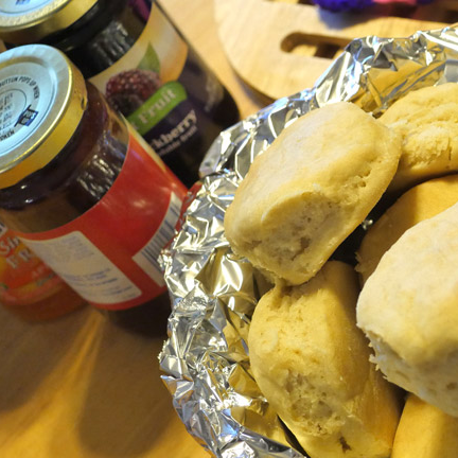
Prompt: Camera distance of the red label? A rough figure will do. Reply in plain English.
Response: Along the camera's viewing axis, the red label is 0.35 meters out.

